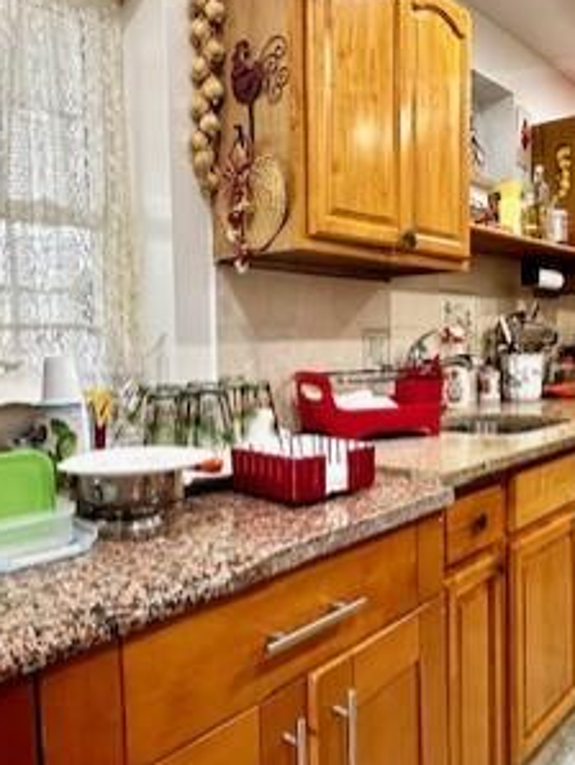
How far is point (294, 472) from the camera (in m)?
1.160
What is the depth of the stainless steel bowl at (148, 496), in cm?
97.1
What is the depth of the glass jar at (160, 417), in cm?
136.0
